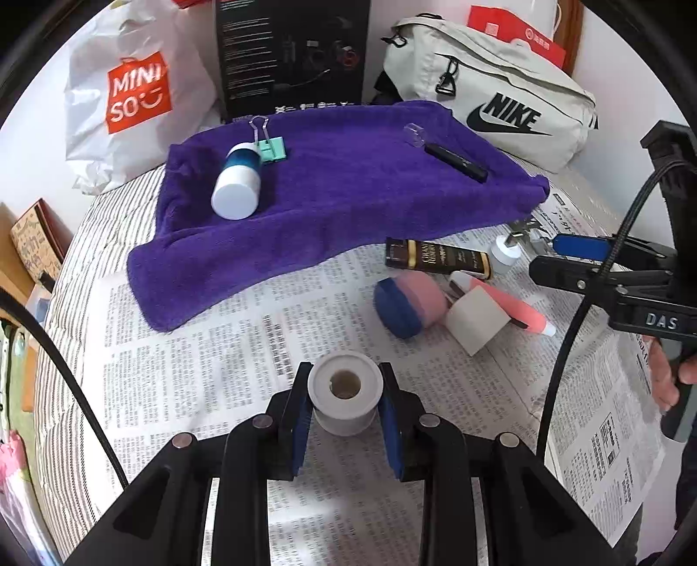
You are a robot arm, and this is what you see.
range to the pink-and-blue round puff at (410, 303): 14.1 centimeters
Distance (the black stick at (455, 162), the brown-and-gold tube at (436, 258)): 15.9 centimeters
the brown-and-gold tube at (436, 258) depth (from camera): 17.0 centimeters
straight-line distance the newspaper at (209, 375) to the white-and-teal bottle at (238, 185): 12.9 centimeters
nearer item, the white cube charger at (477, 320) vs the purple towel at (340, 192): the white cube charger
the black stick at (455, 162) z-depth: 24.7 centimeters
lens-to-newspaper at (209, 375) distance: 13.2 centimeters
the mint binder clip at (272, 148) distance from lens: 23.4 centimeters
